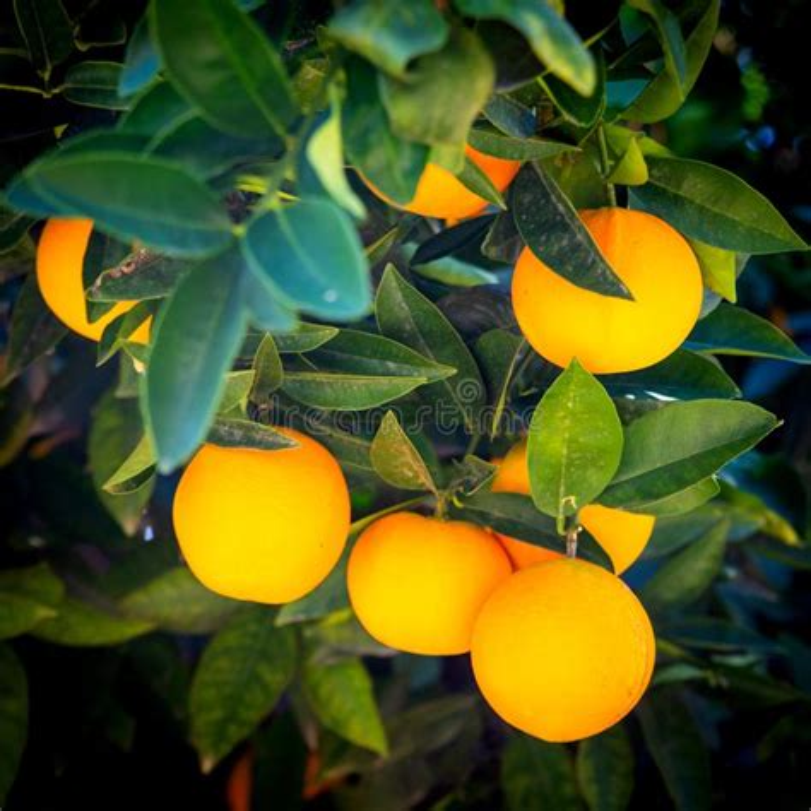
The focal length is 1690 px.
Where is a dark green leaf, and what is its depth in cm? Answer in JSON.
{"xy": [192, 356], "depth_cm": 57.0}
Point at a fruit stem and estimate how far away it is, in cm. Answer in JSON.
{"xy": [606, 165], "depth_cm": 75.4}
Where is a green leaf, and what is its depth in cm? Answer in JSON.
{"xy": [132, 199], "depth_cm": 56.4}
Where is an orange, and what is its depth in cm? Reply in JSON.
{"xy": [608, 315], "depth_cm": 70.9}
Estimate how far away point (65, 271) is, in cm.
80.6
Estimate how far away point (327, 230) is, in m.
0.56
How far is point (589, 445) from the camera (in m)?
0.74
